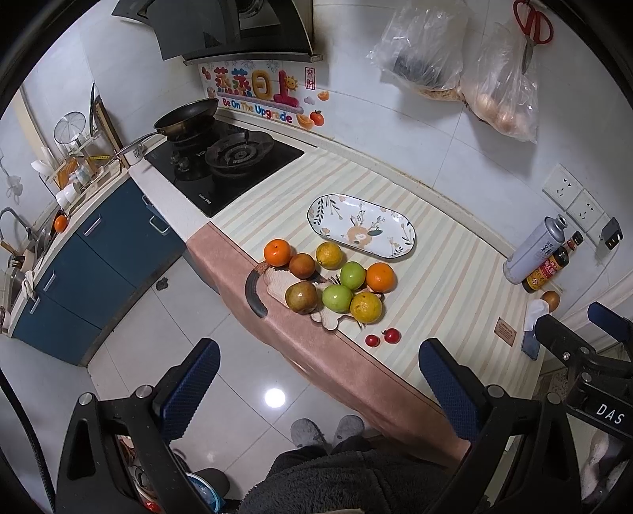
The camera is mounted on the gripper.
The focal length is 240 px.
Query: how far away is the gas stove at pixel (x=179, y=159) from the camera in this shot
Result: 75.4 cm
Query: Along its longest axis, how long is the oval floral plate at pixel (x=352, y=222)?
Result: 28.2 cm
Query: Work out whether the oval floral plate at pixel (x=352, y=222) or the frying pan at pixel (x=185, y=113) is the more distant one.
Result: The frying pan
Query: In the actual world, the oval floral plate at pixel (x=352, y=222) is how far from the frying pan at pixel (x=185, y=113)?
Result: 100.1 cm
